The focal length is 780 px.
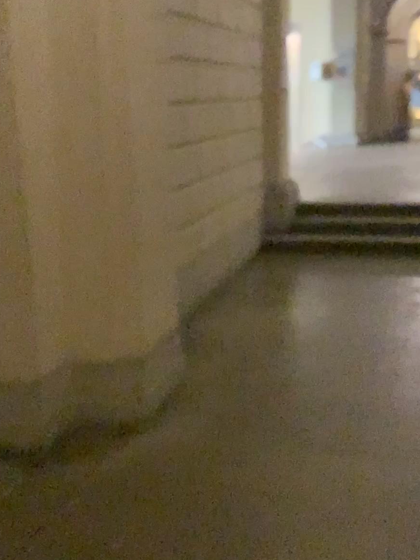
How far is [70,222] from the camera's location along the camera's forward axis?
3.39 metres

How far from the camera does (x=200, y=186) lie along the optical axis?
4501 mm

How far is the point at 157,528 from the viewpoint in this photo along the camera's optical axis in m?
2.76

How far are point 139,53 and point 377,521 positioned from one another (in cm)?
208

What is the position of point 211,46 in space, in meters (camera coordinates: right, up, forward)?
(0.01, 1.44, 4.78)

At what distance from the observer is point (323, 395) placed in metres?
3.95

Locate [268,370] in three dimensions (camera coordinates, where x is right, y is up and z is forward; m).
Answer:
(0.32, -0.50, 4.31)

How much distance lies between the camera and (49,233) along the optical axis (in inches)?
132

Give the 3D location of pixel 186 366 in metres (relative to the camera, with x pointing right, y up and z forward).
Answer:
(-0.13, -0.47, 4.28)

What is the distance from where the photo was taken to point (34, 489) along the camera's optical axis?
9.99 feet

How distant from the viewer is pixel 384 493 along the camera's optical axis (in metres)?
2.98

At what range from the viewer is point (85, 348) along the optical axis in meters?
3.48

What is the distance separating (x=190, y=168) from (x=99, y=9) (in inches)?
44.9

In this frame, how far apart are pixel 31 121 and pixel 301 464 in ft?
5.90

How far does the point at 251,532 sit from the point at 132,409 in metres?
1.02

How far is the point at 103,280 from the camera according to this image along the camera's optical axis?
136 inches
